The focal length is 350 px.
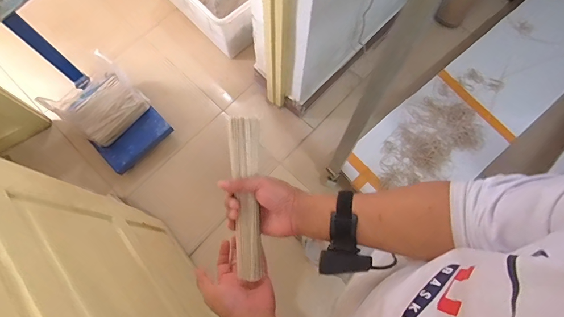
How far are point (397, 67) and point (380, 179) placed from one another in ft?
2.513

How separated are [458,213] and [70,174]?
158.6 centimetres

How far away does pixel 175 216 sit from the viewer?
1.570 m

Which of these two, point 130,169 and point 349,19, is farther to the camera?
point 130,169

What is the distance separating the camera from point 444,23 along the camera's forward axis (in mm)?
1806

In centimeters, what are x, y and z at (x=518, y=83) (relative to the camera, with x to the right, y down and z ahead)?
(119.6, -38.1, 175.3)

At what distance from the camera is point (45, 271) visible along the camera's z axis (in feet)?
1.777

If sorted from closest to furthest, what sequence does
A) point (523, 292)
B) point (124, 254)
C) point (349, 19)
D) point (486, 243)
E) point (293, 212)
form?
point (523, 292) < point (486, 243) < point (293, 212) < point (124, 254) < point (349, 19)

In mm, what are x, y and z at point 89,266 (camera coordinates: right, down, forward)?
(-371, 208, 667)

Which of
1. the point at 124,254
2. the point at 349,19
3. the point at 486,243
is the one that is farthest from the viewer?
the point at 349,19

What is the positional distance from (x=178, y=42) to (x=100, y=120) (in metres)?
0.599

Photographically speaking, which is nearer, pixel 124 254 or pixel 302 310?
pixel 124 254

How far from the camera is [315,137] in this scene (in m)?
1.698

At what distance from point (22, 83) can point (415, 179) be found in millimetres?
1953

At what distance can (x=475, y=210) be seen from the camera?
39.3 cm

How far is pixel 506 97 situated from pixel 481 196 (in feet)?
5.660

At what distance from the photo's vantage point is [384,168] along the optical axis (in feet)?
4.864

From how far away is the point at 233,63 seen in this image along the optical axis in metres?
1.747

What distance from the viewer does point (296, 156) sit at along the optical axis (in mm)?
1630

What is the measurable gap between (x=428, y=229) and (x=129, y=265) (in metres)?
0.737

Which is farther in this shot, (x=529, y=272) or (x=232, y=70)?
(x=232, y=70)

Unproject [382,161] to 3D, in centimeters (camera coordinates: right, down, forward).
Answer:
(43.4, 1.1, 149.1)

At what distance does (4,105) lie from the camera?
1383 mm
